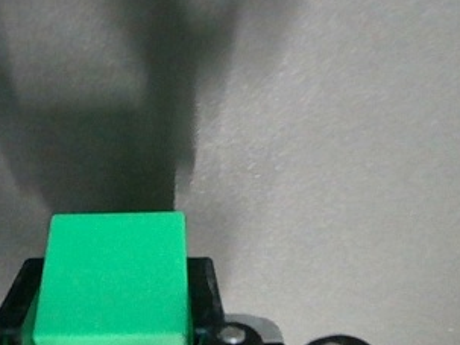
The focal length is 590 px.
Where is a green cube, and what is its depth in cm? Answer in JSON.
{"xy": [113, 307], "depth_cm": 12.8}
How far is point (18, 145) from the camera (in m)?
0.162
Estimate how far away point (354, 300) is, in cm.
20.2
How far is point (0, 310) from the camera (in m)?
0.136
